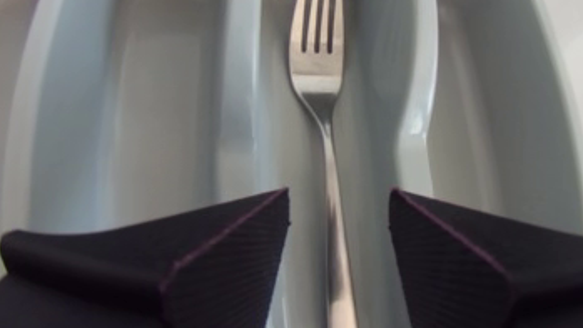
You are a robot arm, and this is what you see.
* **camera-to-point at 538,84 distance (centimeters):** 14
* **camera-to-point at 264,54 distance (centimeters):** 16
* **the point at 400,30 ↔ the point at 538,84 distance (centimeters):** 7
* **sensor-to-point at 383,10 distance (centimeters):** 14
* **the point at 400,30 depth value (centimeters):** 13
